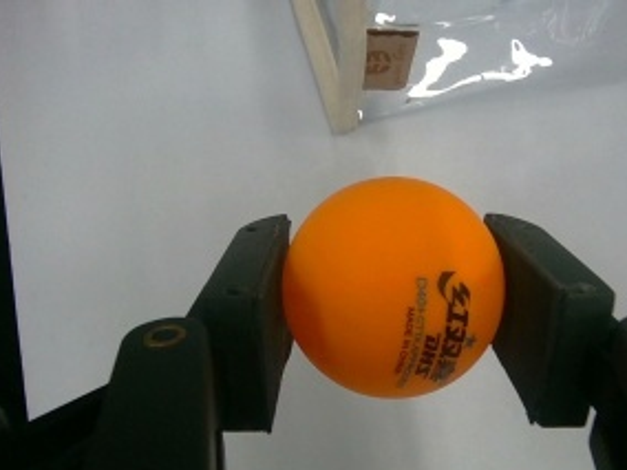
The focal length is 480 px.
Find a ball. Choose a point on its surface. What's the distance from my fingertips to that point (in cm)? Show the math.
Where the fingertips would meet: at (390, 292), depth ≈ 11.2 cm
Ball: at (389, 285), depth ≈ 8.4 cm
Ahead = object depth - fingertip depth = 8.4 - 11.2 = -2.8 cm
Right of the fingertips ≈ -0.2 cm
Down from the fingertips ≈ -0.3 cm
Straight-line distance = sqrt(ahead^2 + right^2 + down^2) = sqrt((-2.8)^2 + (-0.2)^2 + (-0.3)^2) = 2.8 cm
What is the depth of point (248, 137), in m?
0.218
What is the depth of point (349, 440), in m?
0.199
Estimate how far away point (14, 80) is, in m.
0.233
